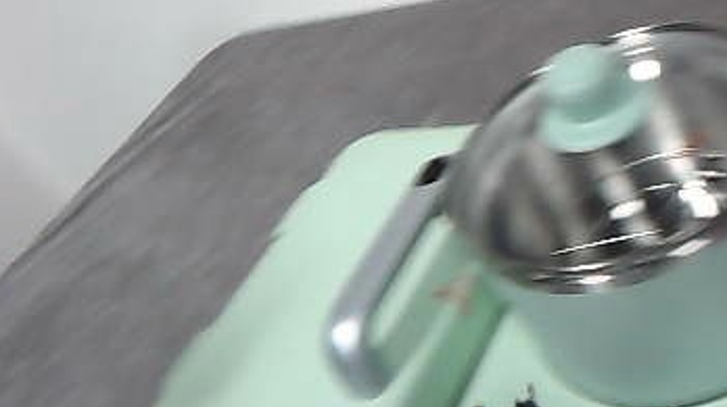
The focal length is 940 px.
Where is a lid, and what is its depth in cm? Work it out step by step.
Location: (623, 157)
Edges: (548, 64), (700, 247)
Apparent size = sqrt((700 - 548)^2 + (247 - 64)^2) = 238 px
True size ≈ 9.9 cm
Distance from the camera = focal length * true size / apparent size = 940 * 9.9 / 238 = 39.1 cm
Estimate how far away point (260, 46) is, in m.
1.080
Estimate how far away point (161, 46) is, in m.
1.218
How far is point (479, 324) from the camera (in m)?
0.478
